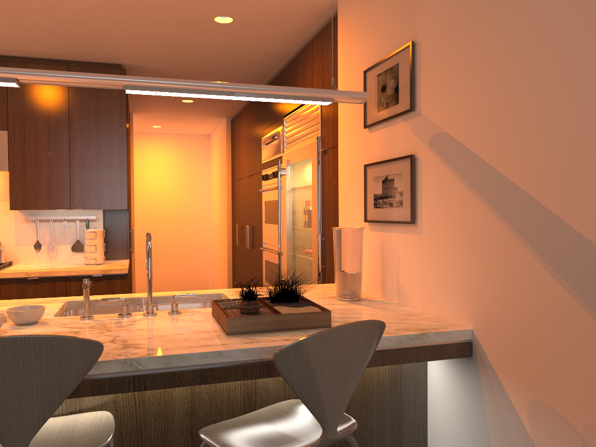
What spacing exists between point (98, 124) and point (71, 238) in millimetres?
1032

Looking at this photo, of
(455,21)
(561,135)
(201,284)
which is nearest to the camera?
(561,135)

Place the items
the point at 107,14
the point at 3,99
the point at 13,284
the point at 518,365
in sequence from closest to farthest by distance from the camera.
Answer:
the point at 518,365
the point at 107,14
the point at 13,284
the point at 3,99

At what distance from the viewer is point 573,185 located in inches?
55.9

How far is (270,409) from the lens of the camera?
69.2 inches

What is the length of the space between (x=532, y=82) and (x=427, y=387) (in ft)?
4.17

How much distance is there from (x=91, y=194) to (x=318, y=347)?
3.47 metres

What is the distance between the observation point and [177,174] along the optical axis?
8.19 metres

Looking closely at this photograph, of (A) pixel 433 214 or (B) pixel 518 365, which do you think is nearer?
(B) pixel 518 365

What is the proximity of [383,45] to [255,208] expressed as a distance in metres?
3.16

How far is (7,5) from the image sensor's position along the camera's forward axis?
3096 millimetres

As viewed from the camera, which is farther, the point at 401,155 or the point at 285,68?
the point at 285,68

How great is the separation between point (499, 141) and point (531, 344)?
657mm

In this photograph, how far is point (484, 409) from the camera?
1.80 meters

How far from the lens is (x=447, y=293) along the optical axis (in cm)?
200

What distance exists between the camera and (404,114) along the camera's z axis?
229 cm

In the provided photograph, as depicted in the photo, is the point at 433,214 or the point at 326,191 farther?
the point at 326,191

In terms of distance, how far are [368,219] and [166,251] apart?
238 inches

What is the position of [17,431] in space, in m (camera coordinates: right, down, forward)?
(-0.71, 0.53, 1.30)

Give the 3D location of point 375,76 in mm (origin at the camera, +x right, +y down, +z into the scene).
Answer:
(382, -729, 2559)

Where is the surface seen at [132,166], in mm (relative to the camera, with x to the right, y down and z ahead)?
(-2068, -718, 6468)

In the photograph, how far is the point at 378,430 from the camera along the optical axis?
209 centimetres

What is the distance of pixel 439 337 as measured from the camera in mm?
1819
